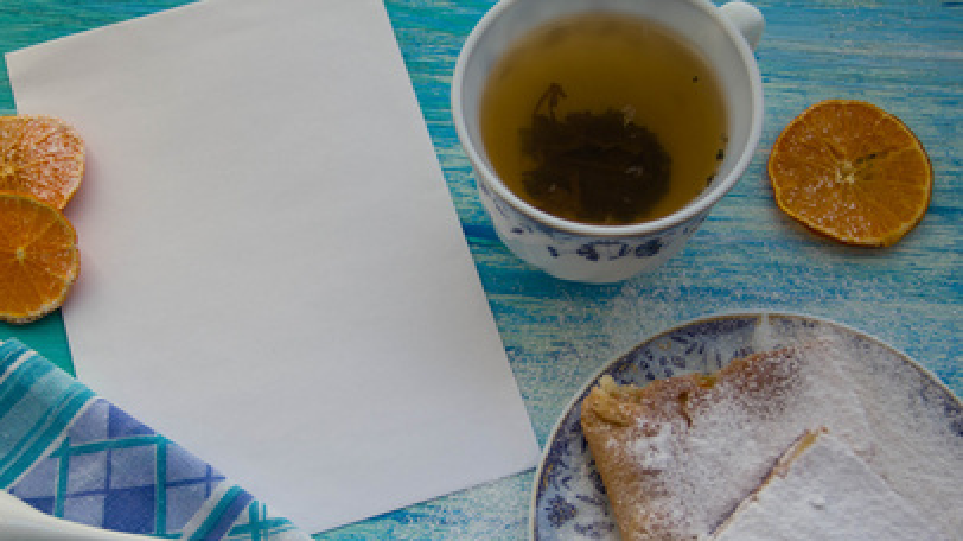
[request] Distance of the white ceramic spoon at (24, 532) from the lens in centimetres? No need to be exact.
[reply] 45
[request] In this picture, how far from the camera is the dried orange slice at (852, 174) in centimetres? No need to be exact.
[reply] 49
[request] Give me the range from the camera to the green tea in cup at (603, 119). (in centimetres) No need to be exact.
[reply] 47
